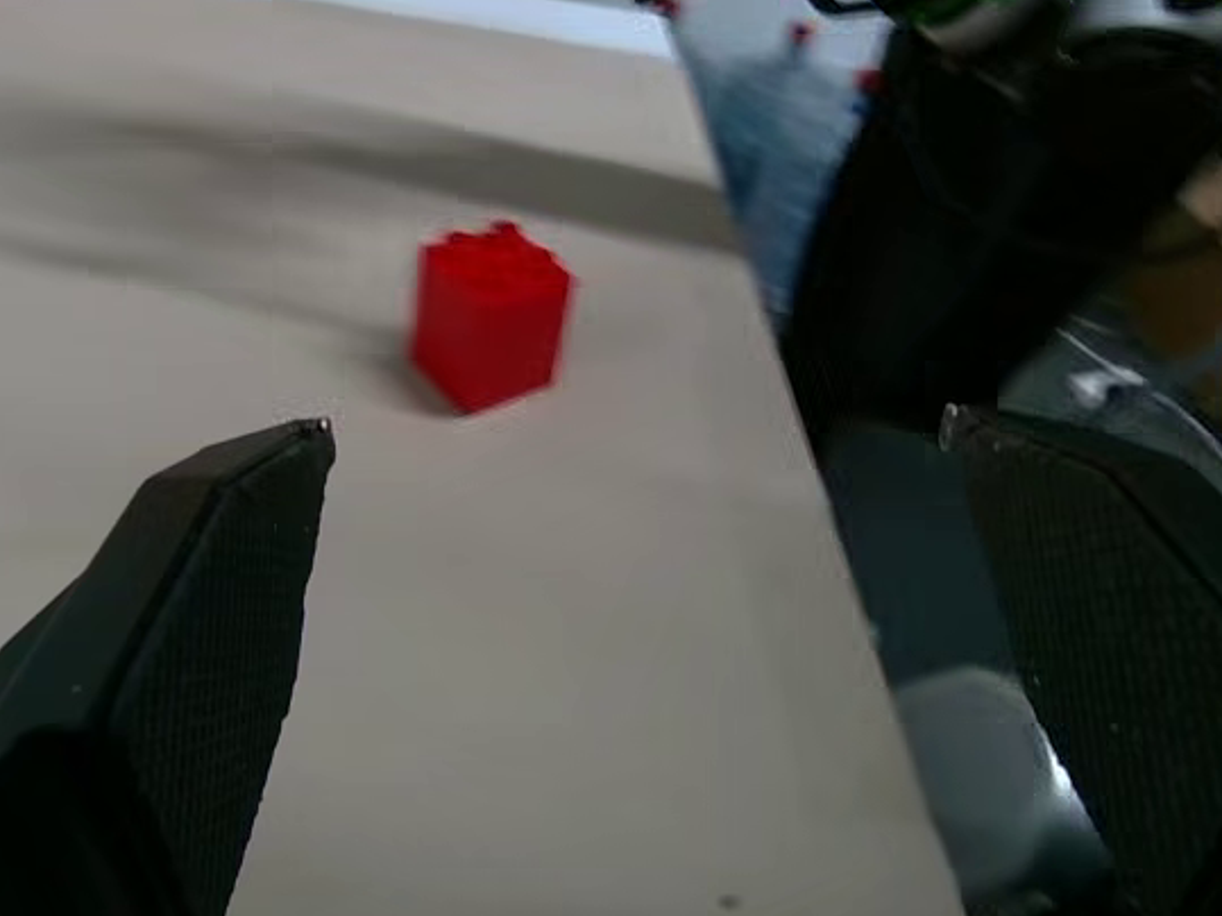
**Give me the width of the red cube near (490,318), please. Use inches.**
1.6

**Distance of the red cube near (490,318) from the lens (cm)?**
22.4

